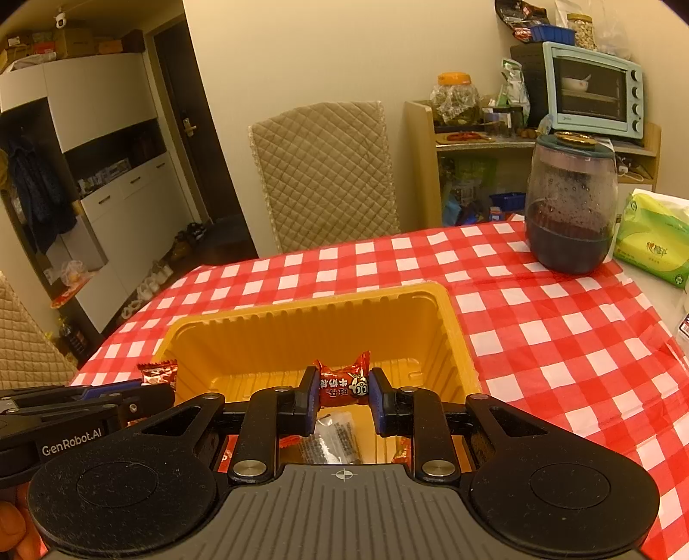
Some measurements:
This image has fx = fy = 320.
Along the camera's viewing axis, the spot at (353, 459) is 0.20 m out.
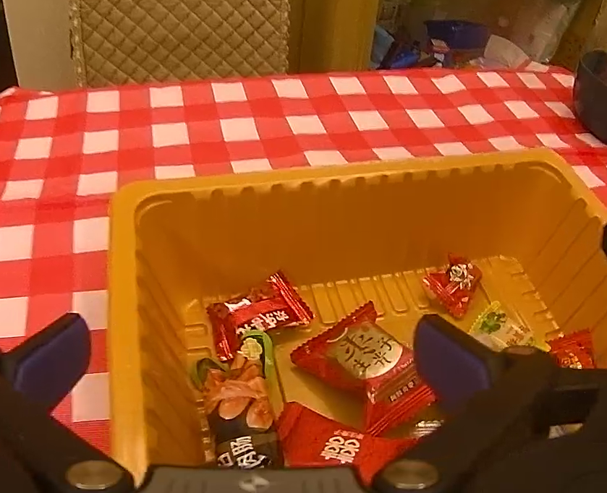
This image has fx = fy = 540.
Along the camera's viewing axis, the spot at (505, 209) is 0.33 m out.
